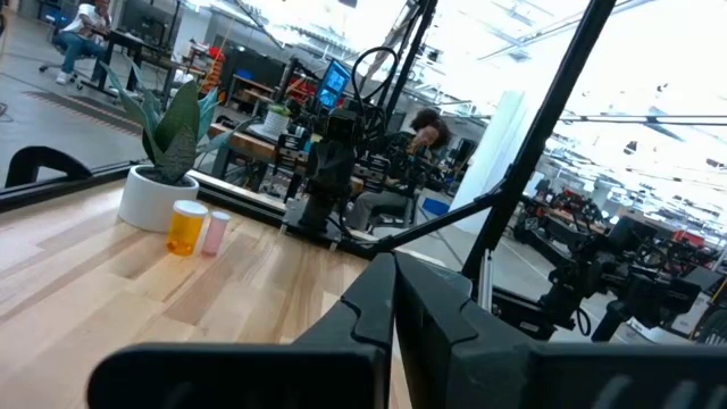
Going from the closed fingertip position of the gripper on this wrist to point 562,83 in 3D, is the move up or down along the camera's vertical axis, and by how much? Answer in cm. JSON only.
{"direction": "up", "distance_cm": 26.2}

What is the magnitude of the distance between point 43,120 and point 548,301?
4.279 metres

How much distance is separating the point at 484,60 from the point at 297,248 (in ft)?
16.853

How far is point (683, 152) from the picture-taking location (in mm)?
4163

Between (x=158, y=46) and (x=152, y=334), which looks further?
(x=158, y=46)

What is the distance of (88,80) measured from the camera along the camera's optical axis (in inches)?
189.26

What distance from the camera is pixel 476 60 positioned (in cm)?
505.7

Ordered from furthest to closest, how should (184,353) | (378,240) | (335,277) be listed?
(378,240), (335,277), (184,353)

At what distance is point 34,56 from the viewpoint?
475.2 cm

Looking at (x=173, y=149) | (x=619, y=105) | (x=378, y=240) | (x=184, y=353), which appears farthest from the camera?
(x=619, y=105)

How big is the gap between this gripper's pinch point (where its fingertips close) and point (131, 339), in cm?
34.1

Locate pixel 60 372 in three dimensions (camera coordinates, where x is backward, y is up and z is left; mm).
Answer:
(-282, -127, 236)

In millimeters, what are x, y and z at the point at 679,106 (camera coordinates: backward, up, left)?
(-4194, 1167, -3621)

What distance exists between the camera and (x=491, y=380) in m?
0.048

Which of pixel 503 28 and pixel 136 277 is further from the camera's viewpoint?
pixel 503 28

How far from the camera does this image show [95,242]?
1.523 ft

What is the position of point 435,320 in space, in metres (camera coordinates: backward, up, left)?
(-0.069, -0.021, -0.013)

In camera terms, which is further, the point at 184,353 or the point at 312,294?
the point at 312,294

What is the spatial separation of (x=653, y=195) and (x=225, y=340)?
5467 mm

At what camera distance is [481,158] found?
500.8 centimetres

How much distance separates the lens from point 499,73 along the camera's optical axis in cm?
506.6

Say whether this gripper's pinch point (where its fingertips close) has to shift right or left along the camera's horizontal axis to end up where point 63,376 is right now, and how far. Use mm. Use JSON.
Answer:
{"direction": "left", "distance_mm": 243}

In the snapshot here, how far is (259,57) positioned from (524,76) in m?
3.501

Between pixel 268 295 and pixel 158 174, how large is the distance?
0.250 m

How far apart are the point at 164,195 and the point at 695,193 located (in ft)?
17.923

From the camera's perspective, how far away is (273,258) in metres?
0.621

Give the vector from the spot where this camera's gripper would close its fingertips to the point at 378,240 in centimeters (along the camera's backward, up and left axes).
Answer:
(-69.8, -5.3, -1.8)
